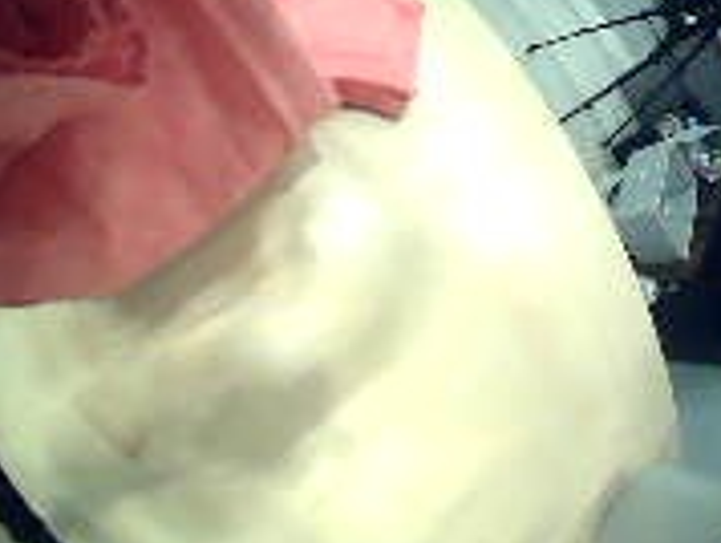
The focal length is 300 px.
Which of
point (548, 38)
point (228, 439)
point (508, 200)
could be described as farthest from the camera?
point (548, 38)

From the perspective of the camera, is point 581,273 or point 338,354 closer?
point 338,354

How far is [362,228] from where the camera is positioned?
23.3 centimetres

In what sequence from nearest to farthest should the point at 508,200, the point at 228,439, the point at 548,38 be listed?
1. the point at 228,439
2. the point at 508,200
3. the point at 548,38

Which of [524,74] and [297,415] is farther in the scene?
[524,74]

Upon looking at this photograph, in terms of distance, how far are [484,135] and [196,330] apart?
0.968 ft

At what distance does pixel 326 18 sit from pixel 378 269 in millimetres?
218

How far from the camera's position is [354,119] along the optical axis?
23.1 cm

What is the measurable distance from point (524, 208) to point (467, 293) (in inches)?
3.96

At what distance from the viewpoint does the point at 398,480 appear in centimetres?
23.9

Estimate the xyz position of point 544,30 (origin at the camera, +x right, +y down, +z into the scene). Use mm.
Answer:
(1019, -1276, 1138)

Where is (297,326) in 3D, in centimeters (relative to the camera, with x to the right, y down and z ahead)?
(-4.6, 4.1, 22.6)

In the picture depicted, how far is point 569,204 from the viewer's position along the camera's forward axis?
26.9cm

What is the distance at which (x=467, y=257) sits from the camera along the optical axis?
0.814 ft

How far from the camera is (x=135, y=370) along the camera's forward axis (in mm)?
205

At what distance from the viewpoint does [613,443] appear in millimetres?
286

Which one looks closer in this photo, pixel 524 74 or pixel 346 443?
pixel 346 443

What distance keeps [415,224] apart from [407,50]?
159 mm

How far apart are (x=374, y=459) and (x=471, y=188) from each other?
0.799 feet

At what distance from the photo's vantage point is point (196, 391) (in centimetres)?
21.3

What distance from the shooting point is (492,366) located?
252 millimetres

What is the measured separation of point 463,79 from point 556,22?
6.038ft

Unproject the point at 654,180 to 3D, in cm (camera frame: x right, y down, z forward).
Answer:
(107.0, -27.2, 77.4)
